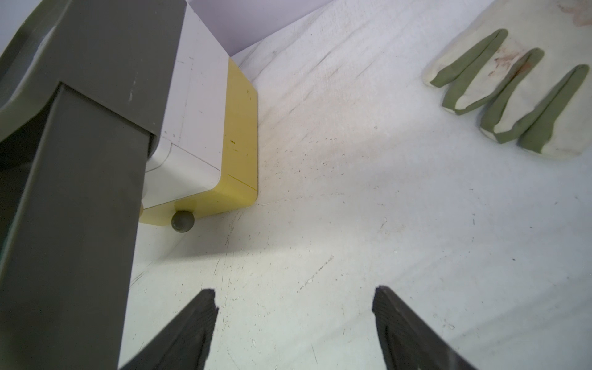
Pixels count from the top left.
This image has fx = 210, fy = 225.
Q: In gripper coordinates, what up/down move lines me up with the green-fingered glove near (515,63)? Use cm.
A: Up by 9.3 centimeters.
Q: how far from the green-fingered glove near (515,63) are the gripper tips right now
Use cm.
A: ~28.7 centimeters.
